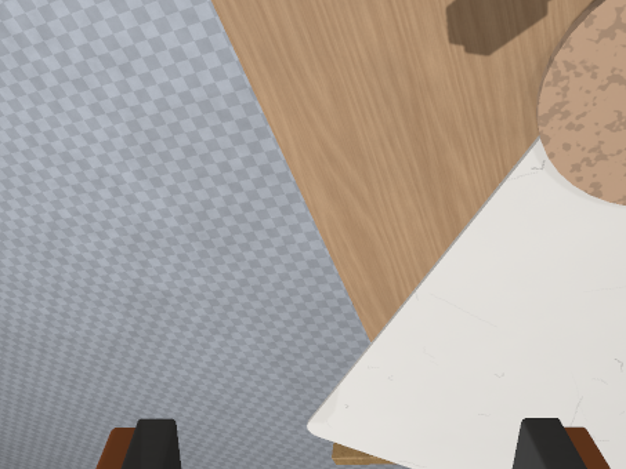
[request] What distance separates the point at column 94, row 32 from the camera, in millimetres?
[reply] about 1184 millimetres
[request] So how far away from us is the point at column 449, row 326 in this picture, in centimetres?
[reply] about 26.7 centimetres
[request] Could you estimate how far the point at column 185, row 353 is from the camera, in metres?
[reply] about 1.932 metres
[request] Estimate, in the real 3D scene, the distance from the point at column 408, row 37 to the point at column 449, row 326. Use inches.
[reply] about 5.4 inches
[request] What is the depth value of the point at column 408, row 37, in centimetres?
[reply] about 18.1 centimetres
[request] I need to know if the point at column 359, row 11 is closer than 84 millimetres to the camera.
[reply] no
